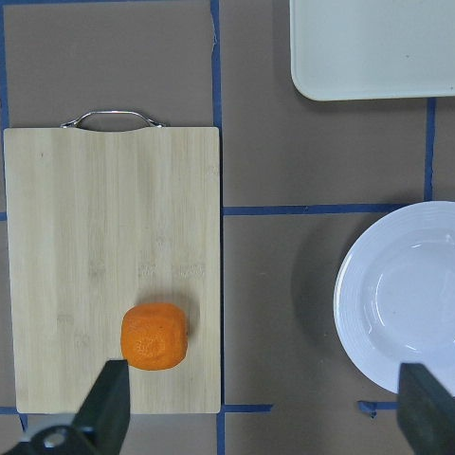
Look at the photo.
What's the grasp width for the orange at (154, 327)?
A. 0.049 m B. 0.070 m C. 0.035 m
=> B. 0.070 m
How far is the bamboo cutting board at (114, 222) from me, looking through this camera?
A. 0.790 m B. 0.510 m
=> B. 0.510 m
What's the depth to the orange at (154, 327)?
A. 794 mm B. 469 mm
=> B. 469 mm
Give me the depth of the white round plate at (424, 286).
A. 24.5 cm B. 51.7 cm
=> B. 51.7 cm
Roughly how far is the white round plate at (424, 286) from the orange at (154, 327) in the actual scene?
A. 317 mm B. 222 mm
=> A. 317 mm
